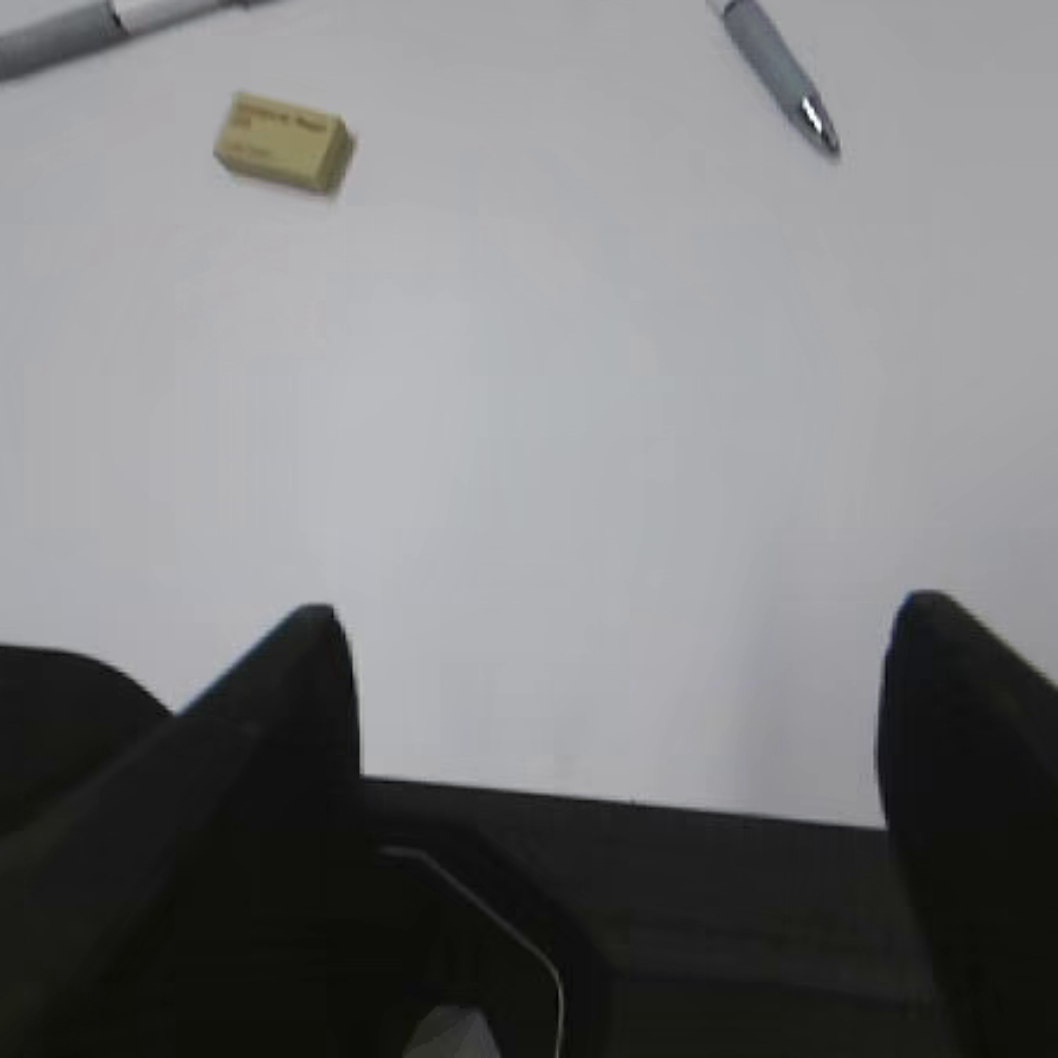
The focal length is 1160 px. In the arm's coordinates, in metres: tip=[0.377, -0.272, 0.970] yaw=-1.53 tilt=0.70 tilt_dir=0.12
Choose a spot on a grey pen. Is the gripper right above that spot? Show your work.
Grey pen: pixel (143, 17)
Going straight down, the gripper lands at: (655, 732)
Gap right in the picture ≈ -0.151 m
Gap up in the picture ≈ 0.209 m
Picture right, in the arm's axes = (cos(yaw), sin(yaw)) = (cos(-1.53), sin(-1.53)) = (0.041, -0.999)
Picture up, in the arm's axes = (-sin(yaw), cos(yaw)) = (0.999, 0.041)
Move = gap right × picture right + gap up × picture up = -0.151 × (0.041, -0.999) + 0.209 × (0.999, 0.041) = (0.203, 0.159) m
Target = tip + move = (0.377, -0.272) + (0.203, 0.159) = (0.580, -0.113) m
Length of the move = √(0.203² + 0.159²) = 0.258 m
Lined up (within 0.02 m)? 0.258 ≥ 0.02, so no
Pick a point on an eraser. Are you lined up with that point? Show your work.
Eraser: pixel (275, 140)
Going straight down, the gripper lands at: (655, 732)
Gap right in the picture ≈ -0.106 m
Gap up in the picture ≈ 0.165 m
Picture right, in the arm's axes = (cos(yaw), sin(yaw)) = (cos(-1.53), sin(-1.53)) = (0.041, -0.999)
Picture up, in the arm's axes = (-sin(yaw), cos(yaw)) = (0.999, 0.041)
Move = gap right × picture right + gap up × picture up = -0.106 × (0.041, -0.999) + 0.165 × (0.999, 0.041) = (0.160, 0.113) m
Target = tip + move = (0.377, -0.272) + (0.160, 0.113) = (0.537, -0.159) m
Length of the move = √(0.160² + 0.113²) = 0.196 m
Lined up (within 0.02 m)? 0.196 ≥ 0.02, so no
